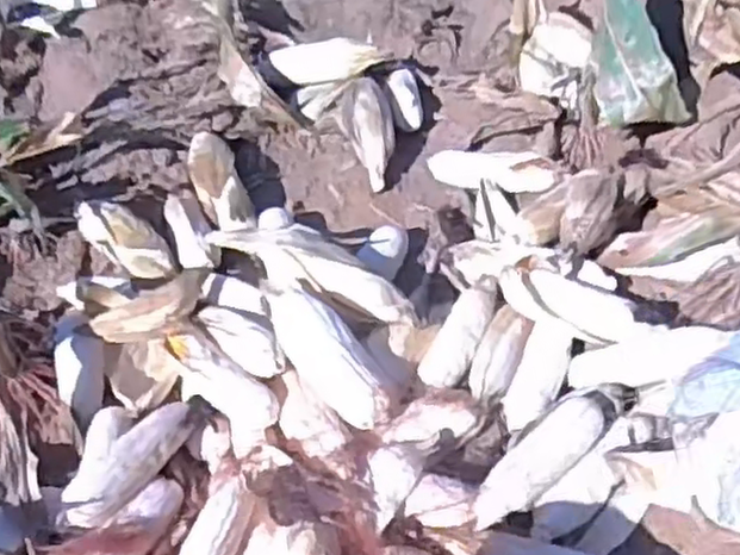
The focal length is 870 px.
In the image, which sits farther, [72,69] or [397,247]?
[72,69]

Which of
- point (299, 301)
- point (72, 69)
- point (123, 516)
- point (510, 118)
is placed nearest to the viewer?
point (123, 516)

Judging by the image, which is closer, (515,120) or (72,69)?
(515,120)

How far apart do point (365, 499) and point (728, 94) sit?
2.618 feet

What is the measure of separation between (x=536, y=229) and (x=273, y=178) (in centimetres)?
41.5

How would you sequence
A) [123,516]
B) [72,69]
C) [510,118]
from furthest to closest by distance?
[72,69] > [510,118] > [123,516]

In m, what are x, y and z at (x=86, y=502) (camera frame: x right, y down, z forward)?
(-0.290, 0.229, 0.853)

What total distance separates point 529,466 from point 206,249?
514 mm

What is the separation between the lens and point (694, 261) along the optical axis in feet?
3.674

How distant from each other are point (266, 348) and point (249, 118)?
1.817 feet

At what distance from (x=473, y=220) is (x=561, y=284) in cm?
22.9

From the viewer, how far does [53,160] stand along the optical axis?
4.541ft

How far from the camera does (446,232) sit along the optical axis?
49.37 inches

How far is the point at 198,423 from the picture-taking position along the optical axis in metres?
0.955

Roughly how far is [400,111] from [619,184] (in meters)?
0.391

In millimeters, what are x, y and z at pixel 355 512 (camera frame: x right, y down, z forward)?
(-15, 242, 871)

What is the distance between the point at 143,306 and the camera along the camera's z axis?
3.454ft

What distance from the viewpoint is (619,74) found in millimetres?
1192

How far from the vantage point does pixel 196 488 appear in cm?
92.8

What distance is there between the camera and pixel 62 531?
859 millimetres

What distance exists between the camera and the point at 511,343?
3.404 ft

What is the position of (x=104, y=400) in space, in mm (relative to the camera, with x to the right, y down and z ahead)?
(-326, 151, 1037)

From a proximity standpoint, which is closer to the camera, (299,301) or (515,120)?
(299,301)
